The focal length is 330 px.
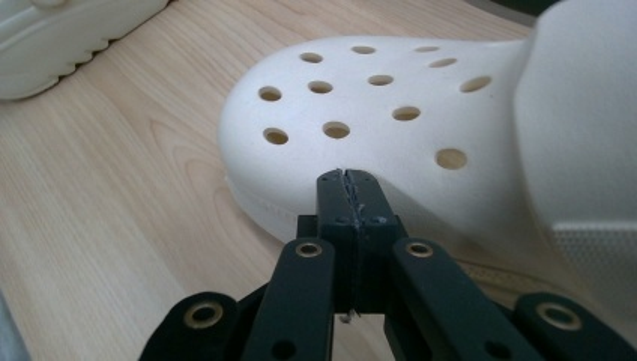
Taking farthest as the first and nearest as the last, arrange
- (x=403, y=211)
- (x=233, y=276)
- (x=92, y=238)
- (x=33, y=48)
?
(x=33, y=48), (x=92, y=238), (x=233, y=276), (x=403, y=211)

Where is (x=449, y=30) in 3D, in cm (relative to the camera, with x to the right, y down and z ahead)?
(8.3, -9.4, 20.5)

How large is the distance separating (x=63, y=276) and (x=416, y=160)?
0.665ft

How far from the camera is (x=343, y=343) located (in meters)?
0.146

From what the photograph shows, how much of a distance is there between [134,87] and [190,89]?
0.149 ft

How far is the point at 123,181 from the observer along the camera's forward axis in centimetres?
20.3

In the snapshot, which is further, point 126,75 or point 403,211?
point 126,75

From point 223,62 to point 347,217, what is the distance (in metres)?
0.189

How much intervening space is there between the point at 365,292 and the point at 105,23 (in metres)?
0.278

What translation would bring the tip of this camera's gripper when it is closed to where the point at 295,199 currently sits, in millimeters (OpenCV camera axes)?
(-17, 0, 6)

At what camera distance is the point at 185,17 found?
0.837ft

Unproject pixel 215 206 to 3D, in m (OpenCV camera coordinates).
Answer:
(-0.058, 0.015, 0.184)

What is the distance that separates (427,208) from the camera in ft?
0.322

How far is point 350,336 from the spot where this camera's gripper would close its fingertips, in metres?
0.072

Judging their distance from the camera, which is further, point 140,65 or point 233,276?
point 140,65

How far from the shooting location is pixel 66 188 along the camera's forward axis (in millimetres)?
209

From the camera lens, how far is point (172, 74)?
232 millimetres

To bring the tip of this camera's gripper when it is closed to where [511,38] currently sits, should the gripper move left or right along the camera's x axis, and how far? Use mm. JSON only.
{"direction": "right", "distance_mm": 107}

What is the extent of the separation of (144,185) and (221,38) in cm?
12.0

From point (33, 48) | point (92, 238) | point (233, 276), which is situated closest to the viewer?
point (233, 276)

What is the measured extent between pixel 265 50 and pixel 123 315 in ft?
0.596

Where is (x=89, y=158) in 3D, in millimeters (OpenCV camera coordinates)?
(-152, -14, 215)

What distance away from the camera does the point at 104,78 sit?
0.799ft

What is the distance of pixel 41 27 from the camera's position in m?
0.222

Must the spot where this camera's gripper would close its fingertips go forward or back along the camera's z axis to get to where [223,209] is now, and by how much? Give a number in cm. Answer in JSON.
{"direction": "forward", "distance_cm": 7.0}

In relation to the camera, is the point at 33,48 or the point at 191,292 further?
the point at 33,48

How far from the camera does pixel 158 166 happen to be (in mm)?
203
